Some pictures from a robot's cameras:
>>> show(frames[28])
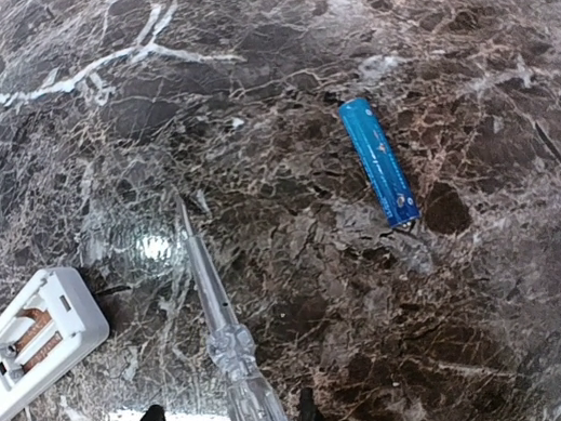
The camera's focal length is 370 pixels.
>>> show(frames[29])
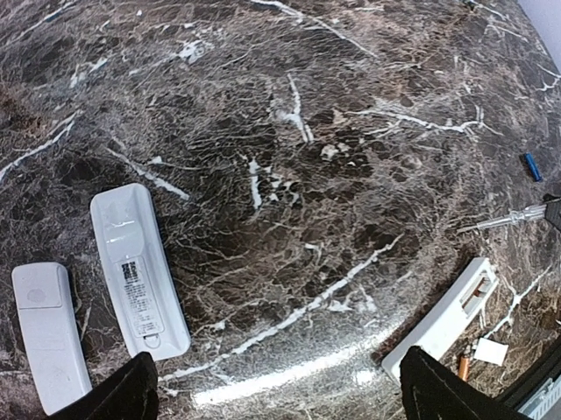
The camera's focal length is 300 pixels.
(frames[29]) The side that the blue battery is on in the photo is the right.
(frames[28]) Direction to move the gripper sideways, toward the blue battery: right.
